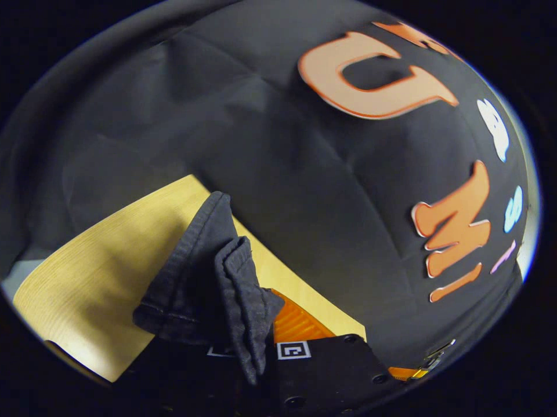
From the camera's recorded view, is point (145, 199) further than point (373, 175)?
No

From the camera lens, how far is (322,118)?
13.93 inches

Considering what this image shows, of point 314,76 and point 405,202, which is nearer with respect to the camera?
point 314,76

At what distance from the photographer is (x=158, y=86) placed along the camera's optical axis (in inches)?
11.63

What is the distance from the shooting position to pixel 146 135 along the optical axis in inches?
15.02

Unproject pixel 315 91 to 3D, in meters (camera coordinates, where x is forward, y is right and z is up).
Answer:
(0.324, 0.087, 0.289)

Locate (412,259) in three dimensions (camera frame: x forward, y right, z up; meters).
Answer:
(0.463, 0.439, -0.181)

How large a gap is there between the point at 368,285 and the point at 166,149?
822mm

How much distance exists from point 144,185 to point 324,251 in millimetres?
593

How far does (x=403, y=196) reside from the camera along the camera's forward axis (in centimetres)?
37.9

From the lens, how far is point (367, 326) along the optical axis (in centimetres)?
75.8

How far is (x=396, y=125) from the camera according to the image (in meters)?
0.305

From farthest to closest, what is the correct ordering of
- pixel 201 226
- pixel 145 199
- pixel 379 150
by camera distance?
1. pixel 379 150
2. pixel 145 199
3. pixel 201 226

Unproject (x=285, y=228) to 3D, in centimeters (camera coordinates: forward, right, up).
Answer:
(52.0, 2.1, -6.4)

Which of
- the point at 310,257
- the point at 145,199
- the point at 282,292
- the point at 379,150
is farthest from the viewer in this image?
the point at 310,257

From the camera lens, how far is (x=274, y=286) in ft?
1.484

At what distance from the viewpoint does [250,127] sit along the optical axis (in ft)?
1.353

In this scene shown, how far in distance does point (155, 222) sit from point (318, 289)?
59.9cm

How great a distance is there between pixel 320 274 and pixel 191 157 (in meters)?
0.574

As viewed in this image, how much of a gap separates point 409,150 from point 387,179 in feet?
0.325

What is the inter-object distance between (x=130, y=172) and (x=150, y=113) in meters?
0.211

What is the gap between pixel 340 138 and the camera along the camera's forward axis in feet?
1.189

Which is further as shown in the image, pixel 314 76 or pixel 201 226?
pixel 314 76
